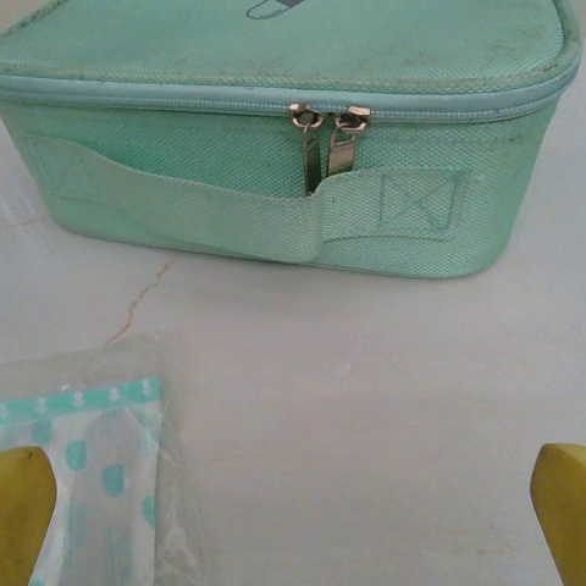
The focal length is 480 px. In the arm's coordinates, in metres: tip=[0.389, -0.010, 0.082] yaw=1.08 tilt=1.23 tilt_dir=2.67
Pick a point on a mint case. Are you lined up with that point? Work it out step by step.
Mint case: pixel (271, 147)
Where the gripper would land, going straight down: (307, 571)
Error right in the picture ≈ -0.006 m
Error up in the picture ≈ 0.122 m
Picture right, in the arm's axes = (cos(yaw), sin(yaw)) = (cos(1.08), sin(1.08)) = (0.471, 0.882)
Picture up, in the arm's axes = (-sin(yaw), cos(yaw)) = (-0.882, 0.471)
Move = error right × picture right + error up × picture up = -0.006 × (0.471, 0.882) + 0.122 × (-0.882, 0.471) = (-0.110, 0.052) m
Target = tip + move = (0.389, -0.010) + (-0.110, 0.052) = (0.279, 0.042) m
Length of the move = √((-0.110)² + 0.052²) = 0.122 m
Lined up (within 0.02 m)? 0.122 ≥ 0.02, so no
